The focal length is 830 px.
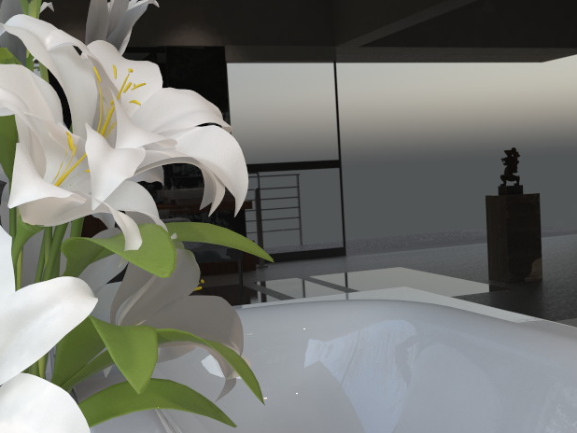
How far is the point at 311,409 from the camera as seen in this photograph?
9.09 feet

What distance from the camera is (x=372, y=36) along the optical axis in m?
4.40

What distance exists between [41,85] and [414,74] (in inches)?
157

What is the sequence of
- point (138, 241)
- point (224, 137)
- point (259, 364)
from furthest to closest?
point (259, 364) > point (224, 137) > point (138, 241)

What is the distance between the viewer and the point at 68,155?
2.15ft

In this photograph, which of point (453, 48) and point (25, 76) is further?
point (453, 48)

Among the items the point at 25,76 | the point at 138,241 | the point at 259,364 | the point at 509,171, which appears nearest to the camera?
the point at 138,241

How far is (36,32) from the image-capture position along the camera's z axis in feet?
2.16

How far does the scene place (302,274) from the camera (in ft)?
14.2

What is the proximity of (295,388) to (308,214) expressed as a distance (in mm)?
1631

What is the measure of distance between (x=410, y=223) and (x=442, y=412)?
217 cm

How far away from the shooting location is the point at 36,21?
664 mm

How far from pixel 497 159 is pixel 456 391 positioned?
8.29 feet

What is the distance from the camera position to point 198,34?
13.5 feet

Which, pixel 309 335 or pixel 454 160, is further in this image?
pixel 454 160

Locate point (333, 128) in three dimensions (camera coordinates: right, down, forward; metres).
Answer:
(0.24, -0.46, 4.35)

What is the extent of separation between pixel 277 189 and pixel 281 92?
1.63 ft

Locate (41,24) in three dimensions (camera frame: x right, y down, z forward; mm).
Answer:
(-193, -150, 662)

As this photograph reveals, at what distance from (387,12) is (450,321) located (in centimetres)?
234

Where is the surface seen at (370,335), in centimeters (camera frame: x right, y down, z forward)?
(28, 41, 282)

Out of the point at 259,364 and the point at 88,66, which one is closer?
the point at 88,66

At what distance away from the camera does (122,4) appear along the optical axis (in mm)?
774

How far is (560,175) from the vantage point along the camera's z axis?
4831mm
